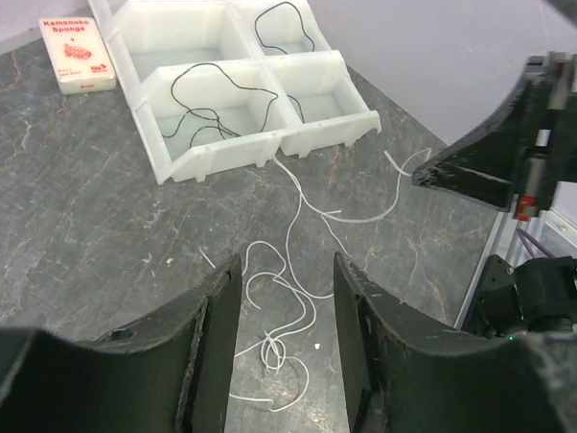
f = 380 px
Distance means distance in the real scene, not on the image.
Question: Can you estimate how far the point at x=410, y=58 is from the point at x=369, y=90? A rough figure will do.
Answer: about 9 cm

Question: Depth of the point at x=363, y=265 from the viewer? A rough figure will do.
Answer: about 53 cm

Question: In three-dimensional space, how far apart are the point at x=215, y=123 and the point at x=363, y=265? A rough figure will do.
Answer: about 29 cm

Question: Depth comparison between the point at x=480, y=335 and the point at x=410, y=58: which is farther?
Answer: the point at x=410, y=58

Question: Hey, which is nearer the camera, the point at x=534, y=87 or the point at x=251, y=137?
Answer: the point at x=534, y=87

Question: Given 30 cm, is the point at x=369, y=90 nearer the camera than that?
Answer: no

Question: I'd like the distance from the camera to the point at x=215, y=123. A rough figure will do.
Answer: about 54 cm

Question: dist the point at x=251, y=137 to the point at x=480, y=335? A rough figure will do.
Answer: about 42 cm

